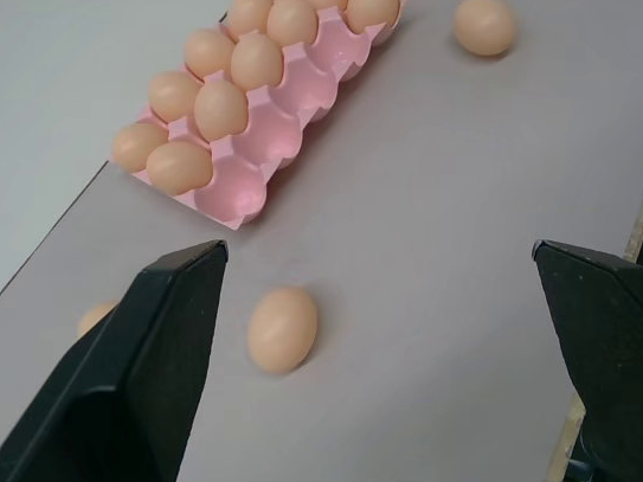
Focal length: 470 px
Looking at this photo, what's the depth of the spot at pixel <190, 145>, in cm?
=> About 31.9 cm.
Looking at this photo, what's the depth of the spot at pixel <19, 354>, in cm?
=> About 32.5 cm.
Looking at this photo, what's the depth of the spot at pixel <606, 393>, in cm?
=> About 7.6 cm.
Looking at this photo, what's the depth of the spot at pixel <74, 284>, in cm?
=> About 34.0 cm.
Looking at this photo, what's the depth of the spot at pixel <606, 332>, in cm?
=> About 7.5 cm.
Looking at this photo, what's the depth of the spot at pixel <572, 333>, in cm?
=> About 8.7 cm.
